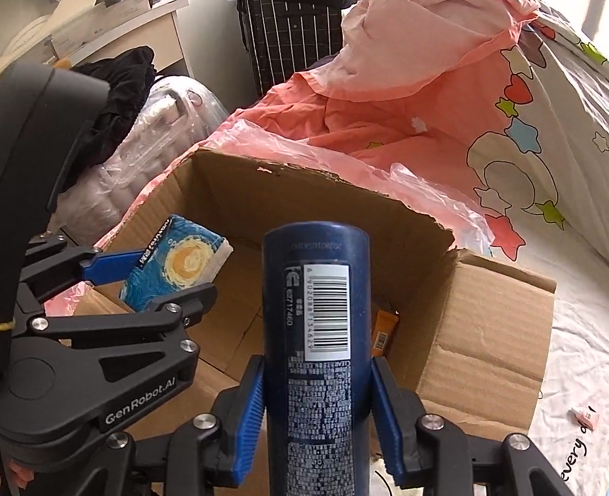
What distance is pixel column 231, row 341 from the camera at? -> 31.4 cm
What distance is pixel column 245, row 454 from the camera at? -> 6.6 cm
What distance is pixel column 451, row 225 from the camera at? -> 34.1 cm
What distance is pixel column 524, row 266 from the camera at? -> 35.1 cm
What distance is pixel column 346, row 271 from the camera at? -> 10.1 cm
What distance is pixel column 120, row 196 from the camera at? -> 41.3 cm
